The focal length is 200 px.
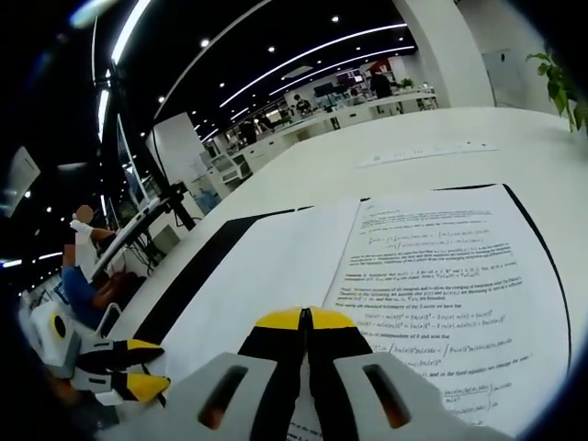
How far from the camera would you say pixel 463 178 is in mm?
178

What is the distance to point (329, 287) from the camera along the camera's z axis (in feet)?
0.461

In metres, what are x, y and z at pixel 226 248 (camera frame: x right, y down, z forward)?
(-0.119, 0.037, 0.292)

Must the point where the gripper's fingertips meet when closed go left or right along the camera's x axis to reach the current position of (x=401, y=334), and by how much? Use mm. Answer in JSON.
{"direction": "right", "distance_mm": 52}

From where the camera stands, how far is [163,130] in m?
3.314

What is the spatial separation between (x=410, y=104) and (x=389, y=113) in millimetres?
623

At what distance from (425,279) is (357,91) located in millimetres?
4795

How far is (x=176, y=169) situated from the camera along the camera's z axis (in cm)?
366.0

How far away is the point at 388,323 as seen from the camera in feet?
0.312

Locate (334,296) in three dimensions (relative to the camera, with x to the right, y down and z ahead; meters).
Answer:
(0.024, 0.051, 0.131)

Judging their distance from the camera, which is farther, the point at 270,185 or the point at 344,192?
the point at 270,185

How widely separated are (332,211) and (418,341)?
0.175 meters

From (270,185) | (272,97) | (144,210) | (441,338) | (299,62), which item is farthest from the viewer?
(272,97)

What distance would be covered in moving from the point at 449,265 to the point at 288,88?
21.746 ft

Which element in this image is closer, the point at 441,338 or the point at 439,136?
the point at 441,338

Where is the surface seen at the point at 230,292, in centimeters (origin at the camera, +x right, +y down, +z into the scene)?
(-7.7, 7.3, 19.1)

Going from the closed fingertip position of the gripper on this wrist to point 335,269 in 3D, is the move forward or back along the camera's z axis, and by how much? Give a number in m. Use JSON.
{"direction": "forward", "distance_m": 0.026}

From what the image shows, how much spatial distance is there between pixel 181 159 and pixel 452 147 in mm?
4830

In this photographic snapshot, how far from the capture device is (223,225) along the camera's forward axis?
15.23 inches

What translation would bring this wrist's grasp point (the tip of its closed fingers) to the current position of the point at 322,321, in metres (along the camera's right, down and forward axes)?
(0.006, -0.015, -0.038)

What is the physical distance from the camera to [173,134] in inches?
138.01

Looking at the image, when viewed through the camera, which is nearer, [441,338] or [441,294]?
[441,338]

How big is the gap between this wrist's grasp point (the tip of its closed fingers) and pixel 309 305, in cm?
1.0

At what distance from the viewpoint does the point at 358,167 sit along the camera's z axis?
1.114 feet

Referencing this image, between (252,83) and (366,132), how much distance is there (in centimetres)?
529.7

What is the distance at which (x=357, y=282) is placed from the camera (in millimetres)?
131

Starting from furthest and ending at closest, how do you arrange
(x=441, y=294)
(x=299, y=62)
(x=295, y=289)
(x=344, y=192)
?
(x=299, y=62) > (x=344, y=192) > (x=295, y=289) > (x=441, y=294)
